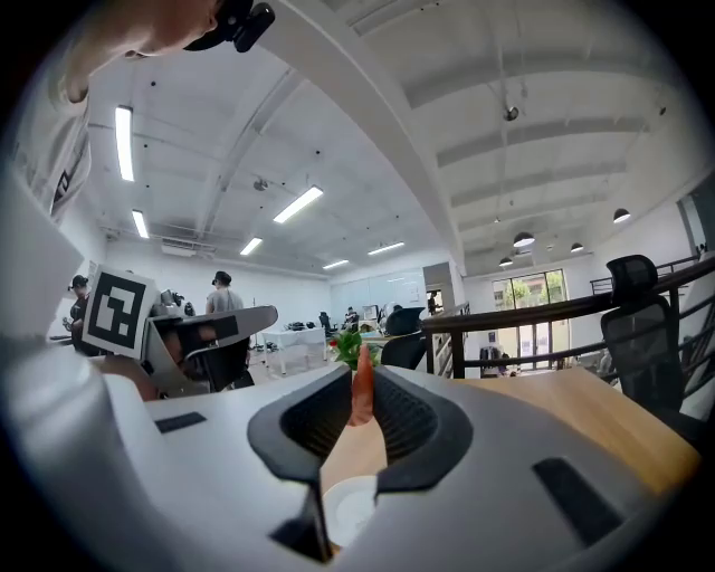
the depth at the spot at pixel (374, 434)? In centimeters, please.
39.8 cm
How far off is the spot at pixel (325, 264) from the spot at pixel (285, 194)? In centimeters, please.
383.6 cm
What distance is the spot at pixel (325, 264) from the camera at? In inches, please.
276.7 in
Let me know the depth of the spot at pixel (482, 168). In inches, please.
107.5 in
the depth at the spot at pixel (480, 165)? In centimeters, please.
267.6 cm
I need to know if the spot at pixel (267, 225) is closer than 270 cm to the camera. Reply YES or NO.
NO
